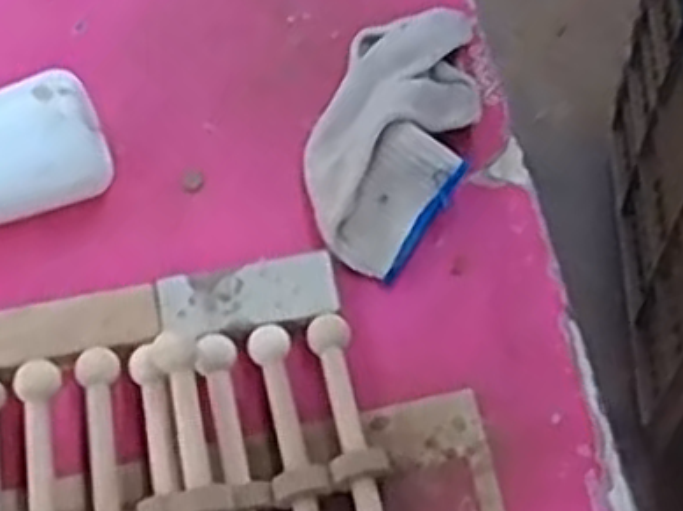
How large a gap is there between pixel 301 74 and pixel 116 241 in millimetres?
129

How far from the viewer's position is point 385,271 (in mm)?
539

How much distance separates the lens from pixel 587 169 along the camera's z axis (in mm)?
1276

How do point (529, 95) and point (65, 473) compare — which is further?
point (529, 95)

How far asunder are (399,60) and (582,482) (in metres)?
0.217

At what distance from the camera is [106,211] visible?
1.887ft

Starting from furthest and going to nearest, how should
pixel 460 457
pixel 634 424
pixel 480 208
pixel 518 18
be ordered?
pixel 518 18, pixel 634 424, pixel 480 208, pixel 460 457

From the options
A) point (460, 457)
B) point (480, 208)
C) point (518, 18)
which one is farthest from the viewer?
point (518, 18)

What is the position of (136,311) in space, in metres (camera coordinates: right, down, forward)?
(-0.093, 0.025, 0.529)

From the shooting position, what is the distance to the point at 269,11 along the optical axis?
62.3 centimetres

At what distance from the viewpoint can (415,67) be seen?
0.561m

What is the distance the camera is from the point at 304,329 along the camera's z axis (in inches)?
20.63

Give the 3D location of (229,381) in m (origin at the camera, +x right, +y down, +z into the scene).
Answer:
(-0.049, 0.055, 0.513)

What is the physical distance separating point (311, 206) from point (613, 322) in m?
0.719

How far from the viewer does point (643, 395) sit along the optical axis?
1.155 metres

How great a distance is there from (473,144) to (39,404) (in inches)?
9.45

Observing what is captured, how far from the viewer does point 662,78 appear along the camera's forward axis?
106.8 cm

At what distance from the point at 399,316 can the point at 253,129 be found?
13.0cm

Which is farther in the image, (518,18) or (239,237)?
(518,18)

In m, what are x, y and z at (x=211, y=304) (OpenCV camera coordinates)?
(-0.059, 0.022, 0.532)

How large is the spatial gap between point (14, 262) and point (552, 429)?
10.71 inches

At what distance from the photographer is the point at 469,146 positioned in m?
0.575
